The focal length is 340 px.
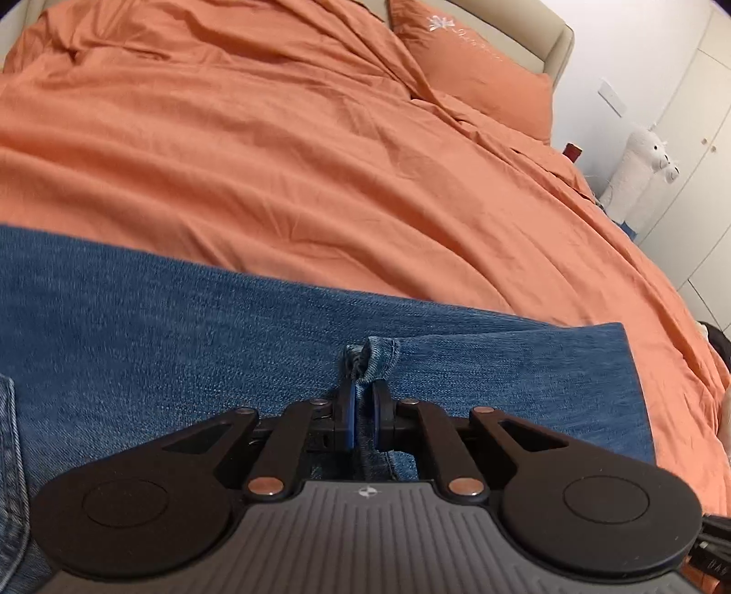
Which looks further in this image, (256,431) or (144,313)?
(144,313)

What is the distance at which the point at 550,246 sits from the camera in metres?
0.386

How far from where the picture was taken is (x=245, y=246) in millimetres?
196

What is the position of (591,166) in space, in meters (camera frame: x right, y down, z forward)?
(1.341, -0.837, 1.587)

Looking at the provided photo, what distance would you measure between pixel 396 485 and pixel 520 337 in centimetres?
16.6

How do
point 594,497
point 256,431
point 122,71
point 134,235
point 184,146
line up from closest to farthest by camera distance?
1. point 594,497
2. point 256,431
3. point 134,235
4. point 184,146
5. point 122,71

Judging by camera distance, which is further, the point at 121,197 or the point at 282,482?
the point at 121,197

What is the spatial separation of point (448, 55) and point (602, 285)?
75.0 cm

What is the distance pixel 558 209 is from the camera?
0.508 meters

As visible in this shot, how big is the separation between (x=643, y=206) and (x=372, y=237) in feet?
6.317

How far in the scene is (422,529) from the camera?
0.050 metres

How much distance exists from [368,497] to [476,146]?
64.4 centimetres

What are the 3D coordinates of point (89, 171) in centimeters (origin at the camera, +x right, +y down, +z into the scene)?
(-21.0, -10.3, 18.0)

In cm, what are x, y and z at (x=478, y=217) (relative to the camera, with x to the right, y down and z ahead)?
(11.7, -9.3, 33.5)

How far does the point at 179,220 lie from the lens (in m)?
0.187

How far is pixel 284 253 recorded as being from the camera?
0.206m

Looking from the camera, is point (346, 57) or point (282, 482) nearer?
point (282, 482)

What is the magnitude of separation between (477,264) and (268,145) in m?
0.219

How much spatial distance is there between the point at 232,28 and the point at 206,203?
20.71 inches

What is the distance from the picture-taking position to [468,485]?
0.200 feet

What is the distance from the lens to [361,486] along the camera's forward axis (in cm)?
6.3

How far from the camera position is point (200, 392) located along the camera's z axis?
127 mm

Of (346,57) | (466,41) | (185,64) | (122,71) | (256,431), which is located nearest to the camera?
(256,431)
